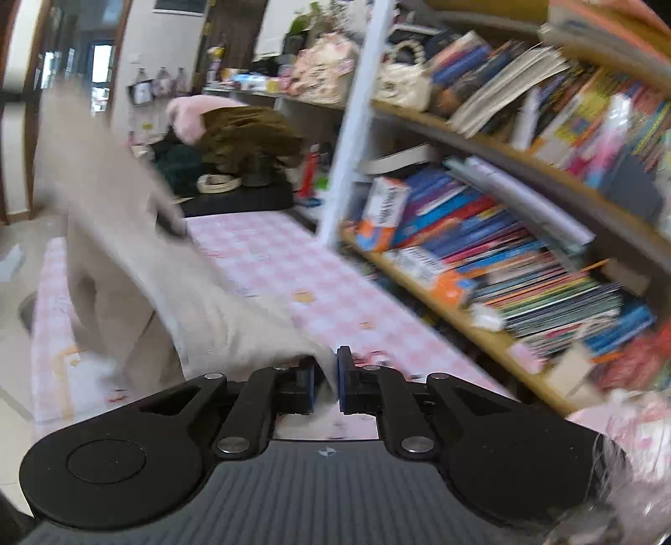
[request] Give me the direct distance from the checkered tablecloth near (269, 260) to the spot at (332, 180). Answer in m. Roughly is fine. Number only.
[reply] 0.22
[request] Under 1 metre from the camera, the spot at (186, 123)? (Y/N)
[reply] Y.
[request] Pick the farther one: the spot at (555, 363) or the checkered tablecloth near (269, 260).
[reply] checkered tablecloth near (269, 260)
